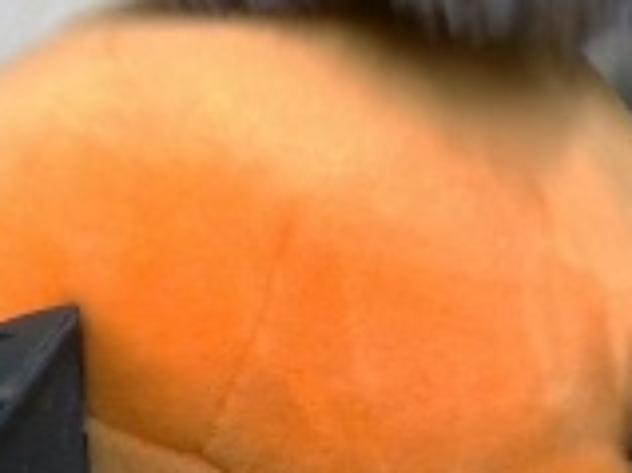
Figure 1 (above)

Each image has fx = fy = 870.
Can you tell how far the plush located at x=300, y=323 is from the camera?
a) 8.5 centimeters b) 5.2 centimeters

a

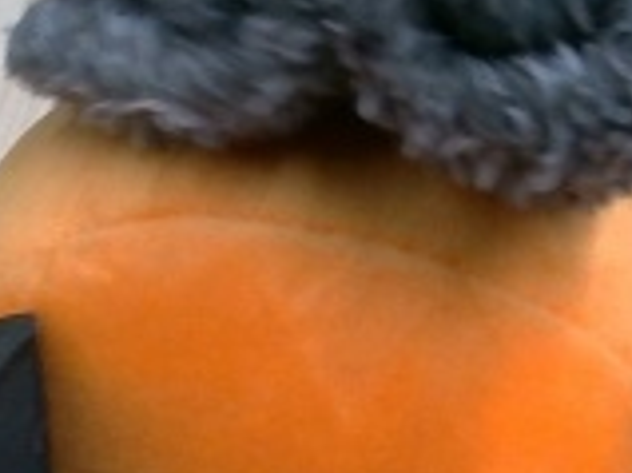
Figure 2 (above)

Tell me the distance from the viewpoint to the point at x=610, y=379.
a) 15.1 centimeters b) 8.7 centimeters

b

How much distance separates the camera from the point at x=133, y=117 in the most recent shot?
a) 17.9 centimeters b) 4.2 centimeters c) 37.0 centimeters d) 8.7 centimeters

d

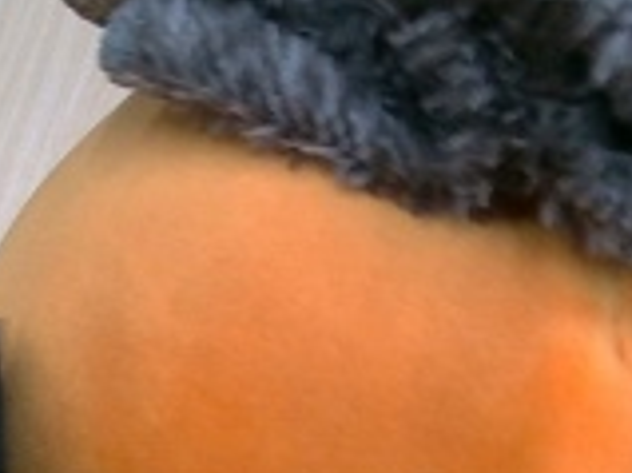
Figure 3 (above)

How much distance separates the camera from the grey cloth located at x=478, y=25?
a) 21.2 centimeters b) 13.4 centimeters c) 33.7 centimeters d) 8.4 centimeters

d

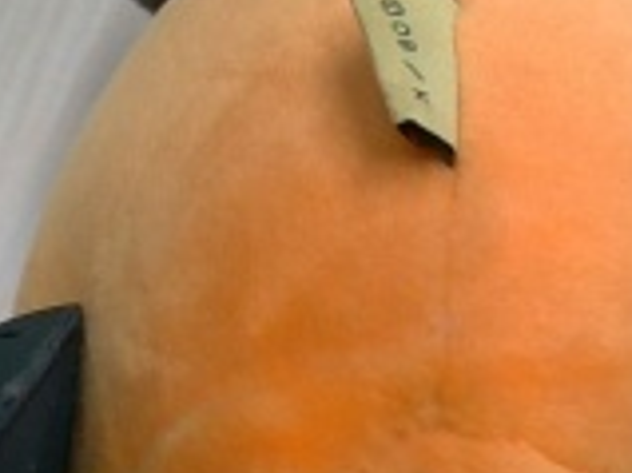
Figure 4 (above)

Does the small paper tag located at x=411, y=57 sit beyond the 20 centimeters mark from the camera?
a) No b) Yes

a

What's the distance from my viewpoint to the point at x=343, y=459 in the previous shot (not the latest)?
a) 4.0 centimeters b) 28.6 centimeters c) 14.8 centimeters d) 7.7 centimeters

d

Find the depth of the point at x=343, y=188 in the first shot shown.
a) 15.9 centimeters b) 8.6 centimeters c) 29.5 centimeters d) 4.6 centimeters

b

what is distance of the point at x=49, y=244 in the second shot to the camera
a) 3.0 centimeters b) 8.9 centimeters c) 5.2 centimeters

b

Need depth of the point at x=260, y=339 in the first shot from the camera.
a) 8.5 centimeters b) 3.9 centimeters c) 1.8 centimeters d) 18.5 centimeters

a

